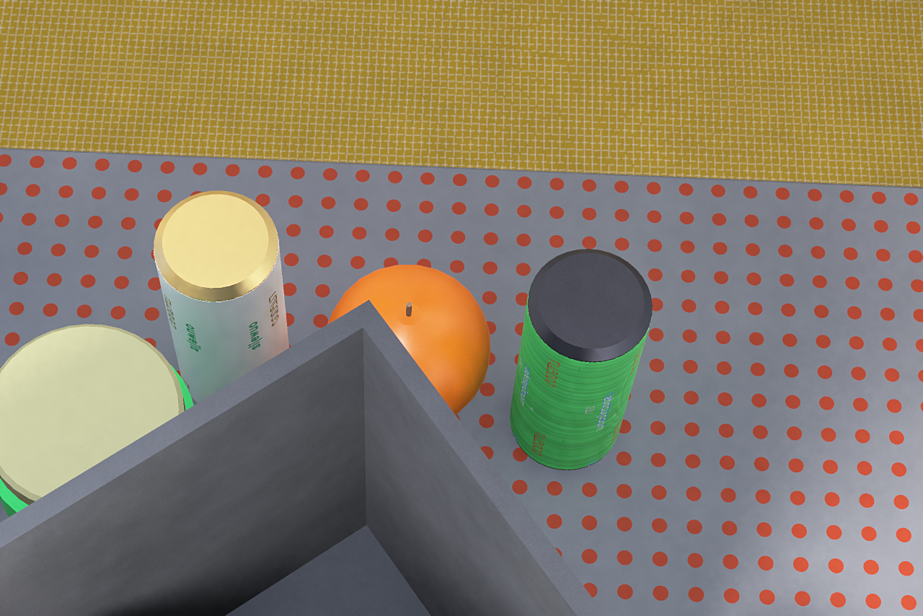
> From where the camera stands, is the surface at (460, 11) or the surface at (151, 425) closer?
A: the surface at (151, 425)
B: the surface at (460, 11)
A
> What is the distance between the camera and the can at pixel (578, 357)?
A: 2432 mm
B: 4177 mm
C: 1416 mm
D: 825 mm
D
> what is distance of the surface at (891, 451) to the camera
A: 953 mm
B: 1500 mm
A
> What is the depth value of the surface at (42, 373)?
A: 799 mm
B: 458 mm
A
> From the camera's point of view, which is nearer: the surface at (628, 112) or the surface at (32, 330)?
A: the surface at (32, 330)
B: the surface at (628, 112)
A
> From the viewpoint of this shot, is the surface at (595, 418) under 2000 mm away?
A: No
B: Yes
B
